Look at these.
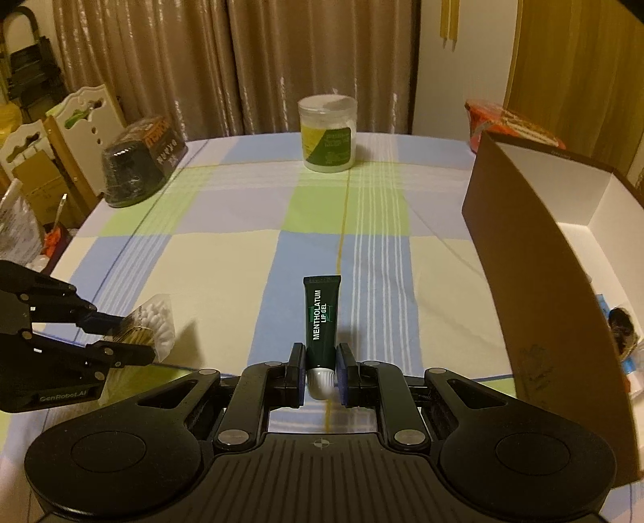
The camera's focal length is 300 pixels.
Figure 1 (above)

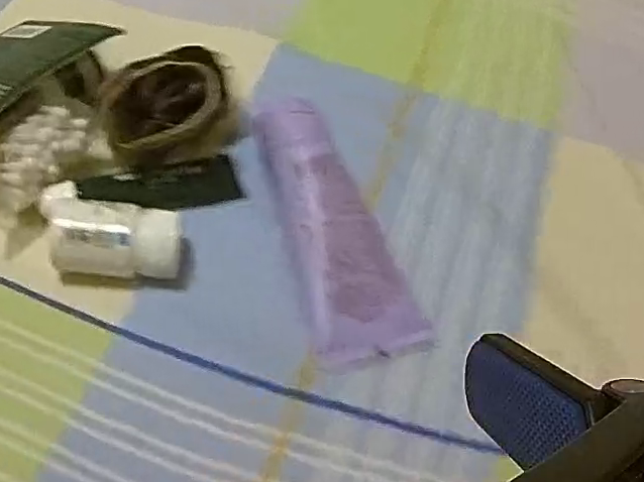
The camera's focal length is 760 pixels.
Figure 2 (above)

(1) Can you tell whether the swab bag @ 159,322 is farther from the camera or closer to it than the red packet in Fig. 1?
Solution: Closer
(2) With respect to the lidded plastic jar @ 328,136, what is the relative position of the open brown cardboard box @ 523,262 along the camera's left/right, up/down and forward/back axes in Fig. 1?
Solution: Right: 0.157 m, down: 0.178 m, back: 0.168 m
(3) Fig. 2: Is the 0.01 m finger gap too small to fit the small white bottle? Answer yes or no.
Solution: Yes
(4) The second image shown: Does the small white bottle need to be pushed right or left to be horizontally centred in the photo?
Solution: Right
